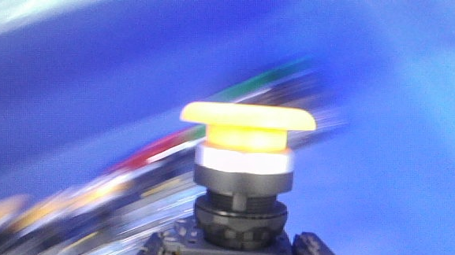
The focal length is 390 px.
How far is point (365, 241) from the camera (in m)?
0.34
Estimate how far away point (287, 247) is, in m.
0.10
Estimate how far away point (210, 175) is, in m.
0.10
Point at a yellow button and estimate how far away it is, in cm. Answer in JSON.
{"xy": [246, 127], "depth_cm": 9.7}
